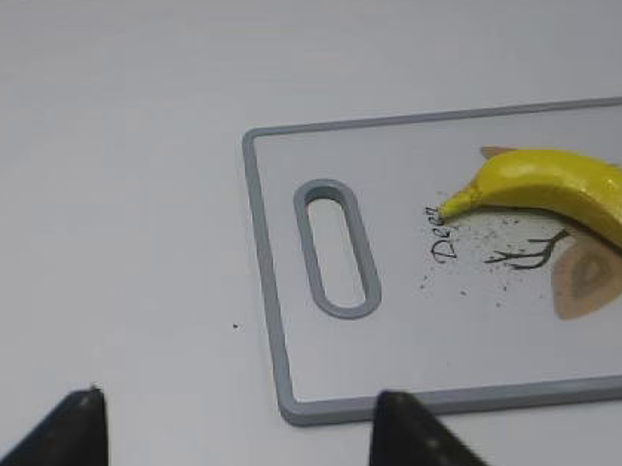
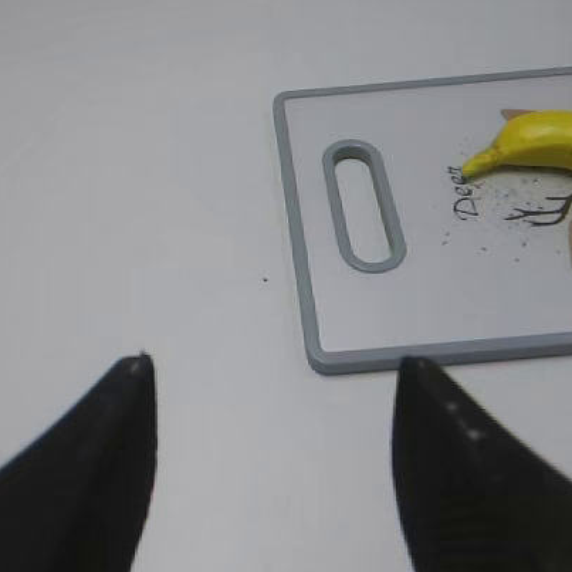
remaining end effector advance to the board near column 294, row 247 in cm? 29.2
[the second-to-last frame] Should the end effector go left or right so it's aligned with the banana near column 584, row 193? right
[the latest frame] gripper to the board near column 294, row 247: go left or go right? right
